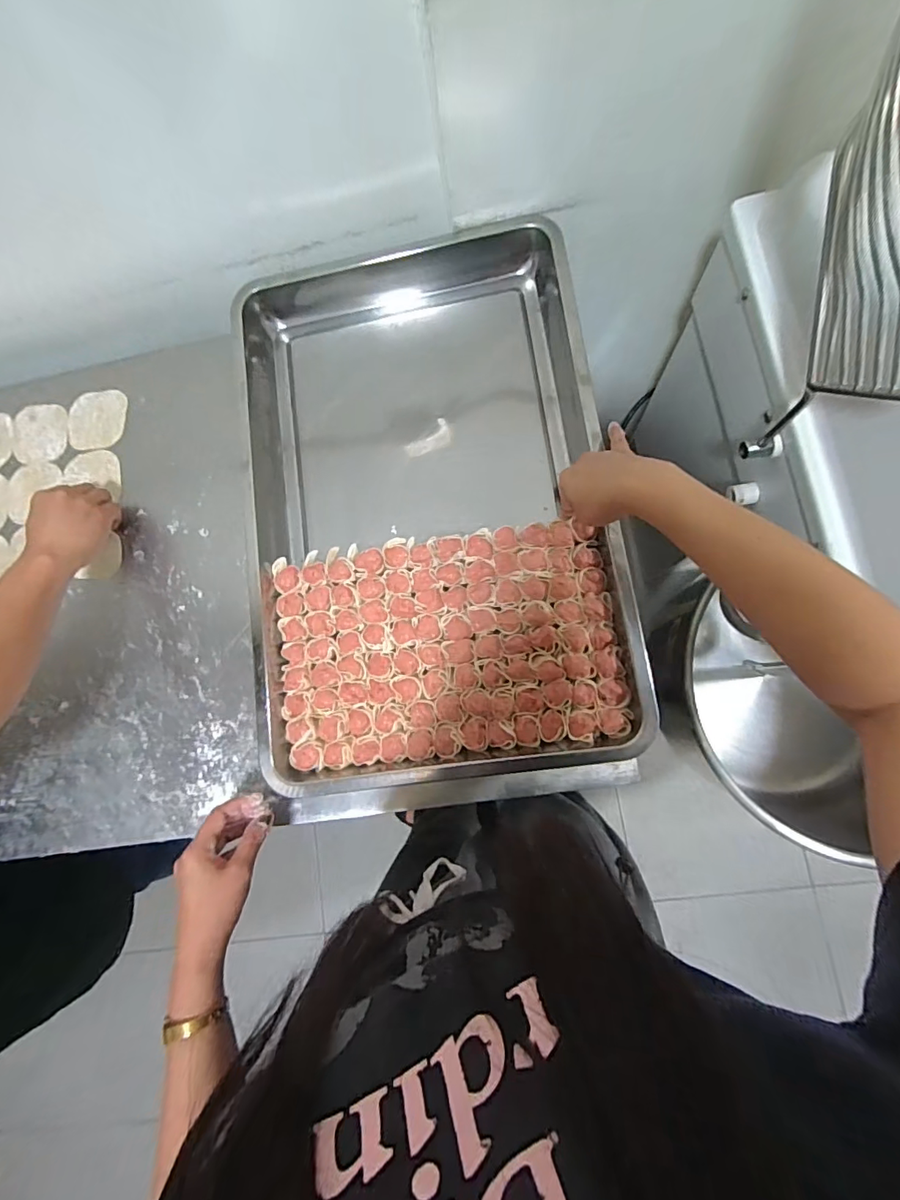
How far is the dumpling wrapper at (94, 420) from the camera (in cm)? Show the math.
Endpoints: (97, 391), (97, 450)
Physical size ≈ 7.7 cm
Size in the image = 450 − 391 = 59 px
Focal length ≈ 490 px
Distance = focal length × physical size ÷ size in the image = 490 × 7.7 ÷ 59 = 63.9 cm
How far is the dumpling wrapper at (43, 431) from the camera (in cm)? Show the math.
Endpoints: (41, 404), (41, 463)
Physical size ≈ 7.7 cm
Size in the image = 463 − 404 = 59 px
Distance = focal length × physical size ÷ size in the image = 490 × 7.7 ÷ 59 = 63.9 cm
